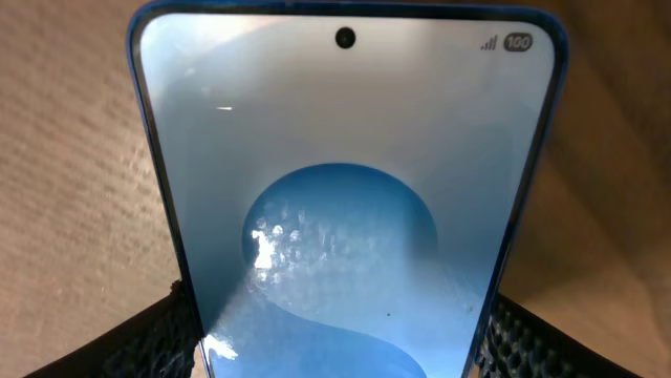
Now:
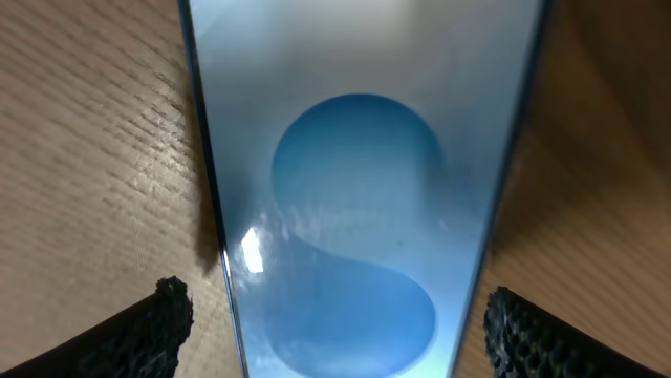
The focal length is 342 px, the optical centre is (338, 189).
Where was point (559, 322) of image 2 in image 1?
on the gripper
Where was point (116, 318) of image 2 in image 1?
on the gripper
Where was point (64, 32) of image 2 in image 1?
[9, 149]
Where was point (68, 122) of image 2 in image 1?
[21, 226]
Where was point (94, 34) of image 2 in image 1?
[39, 151]
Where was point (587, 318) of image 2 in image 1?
out of view
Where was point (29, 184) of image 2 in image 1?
out of view
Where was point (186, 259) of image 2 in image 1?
hidden
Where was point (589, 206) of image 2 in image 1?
[565, 311]
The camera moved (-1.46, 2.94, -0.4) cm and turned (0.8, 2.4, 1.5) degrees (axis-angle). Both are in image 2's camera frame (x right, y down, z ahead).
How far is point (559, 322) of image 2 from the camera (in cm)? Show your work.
Match in image 1: it moves with the camera, so can't triangulate
Estimated depth: about 7.3 cm
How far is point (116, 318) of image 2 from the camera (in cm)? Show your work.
Match in image 1: it moves with the camera, so can't triangulate
Estimated depth: about 7.4 cm
